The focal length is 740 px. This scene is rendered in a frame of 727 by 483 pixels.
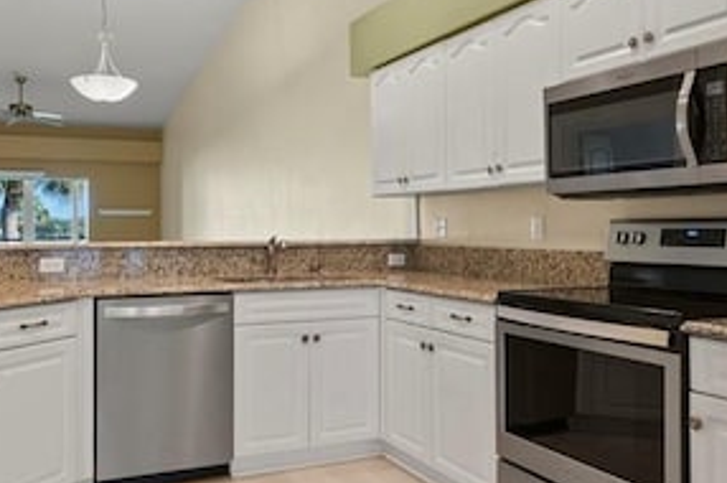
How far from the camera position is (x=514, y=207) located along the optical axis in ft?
12.3

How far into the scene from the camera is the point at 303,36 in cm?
568

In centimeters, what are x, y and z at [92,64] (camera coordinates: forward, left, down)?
(761, 292, -190)

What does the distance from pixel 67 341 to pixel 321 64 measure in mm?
3118

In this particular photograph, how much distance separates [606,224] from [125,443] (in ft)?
7.43

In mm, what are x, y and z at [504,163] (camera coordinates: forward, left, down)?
(3302, -598, -342)

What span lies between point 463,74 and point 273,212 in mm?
3053

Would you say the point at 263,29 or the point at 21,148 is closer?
the point at 263,29

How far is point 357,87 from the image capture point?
4.95 metres

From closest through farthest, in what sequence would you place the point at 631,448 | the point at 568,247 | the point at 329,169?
the point at 631,448 < the point at 568,247 < the point at 329,169

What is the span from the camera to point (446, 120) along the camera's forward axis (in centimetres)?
367

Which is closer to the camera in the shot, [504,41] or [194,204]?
[504,41]

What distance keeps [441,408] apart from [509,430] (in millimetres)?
512

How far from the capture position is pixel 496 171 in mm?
3350

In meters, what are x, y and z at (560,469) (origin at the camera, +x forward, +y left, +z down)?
(2.62, -0.65, 0.77)

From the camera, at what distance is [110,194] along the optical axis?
399 inches

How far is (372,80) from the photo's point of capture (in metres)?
4.33

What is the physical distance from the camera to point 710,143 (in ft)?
7.71

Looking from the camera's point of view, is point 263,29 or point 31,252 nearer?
point 31,252

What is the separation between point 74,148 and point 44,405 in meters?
7.69

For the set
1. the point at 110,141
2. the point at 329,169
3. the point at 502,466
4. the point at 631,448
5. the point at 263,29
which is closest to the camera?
the point at 631,448

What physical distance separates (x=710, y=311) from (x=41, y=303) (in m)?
2.37

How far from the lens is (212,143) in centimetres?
781
